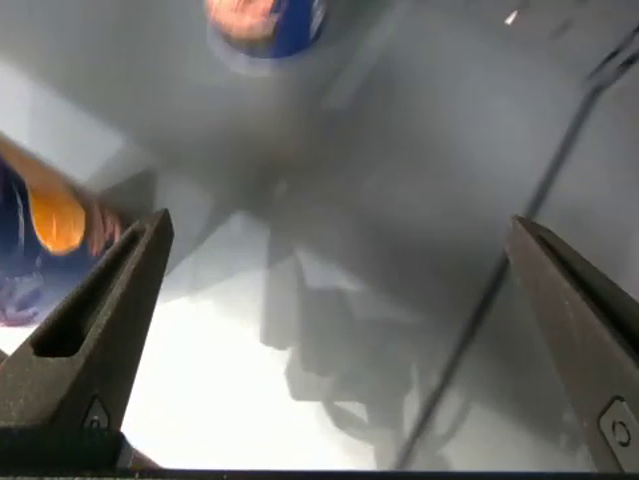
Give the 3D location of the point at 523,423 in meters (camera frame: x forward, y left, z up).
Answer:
(0.219, -0.102, -0.092)

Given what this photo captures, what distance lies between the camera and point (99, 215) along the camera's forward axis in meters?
0.191

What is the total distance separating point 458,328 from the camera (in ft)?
0.756

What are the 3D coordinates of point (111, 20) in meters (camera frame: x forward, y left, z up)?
(0.284, 0.139, 0.146)

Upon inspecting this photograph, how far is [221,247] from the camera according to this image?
0.783 ft

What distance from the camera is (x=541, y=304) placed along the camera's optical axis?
104mm

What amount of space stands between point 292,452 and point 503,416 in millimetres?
107

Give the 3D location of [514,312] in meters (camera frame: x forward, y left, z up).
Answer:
(0.233, -0.104, -0.039)

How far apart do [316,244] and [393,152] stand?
0.072m

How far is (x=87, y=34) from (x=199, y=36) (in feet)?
0.252

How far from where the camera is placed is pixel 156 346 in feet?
0.730

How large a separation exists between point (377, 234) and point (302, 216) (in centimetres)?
4.3

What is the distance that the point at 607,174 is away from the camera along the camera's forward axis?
0.256m

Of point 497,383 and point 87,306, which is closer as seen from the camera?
point 87,306

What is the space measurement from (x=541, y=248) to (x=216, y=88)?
8.65 inches

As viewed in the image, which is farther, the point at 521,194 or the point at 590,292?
the point at 521,194

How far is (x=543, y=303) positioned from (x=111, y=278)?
9.9cm

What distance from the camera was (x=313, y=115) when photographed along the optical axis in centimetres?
26.0

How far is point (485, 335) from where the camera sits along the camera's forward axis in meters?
0.230

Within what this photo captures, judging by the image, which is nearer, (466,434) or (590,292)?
(590,292)

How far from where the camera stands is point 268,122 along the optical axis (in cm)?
25.8
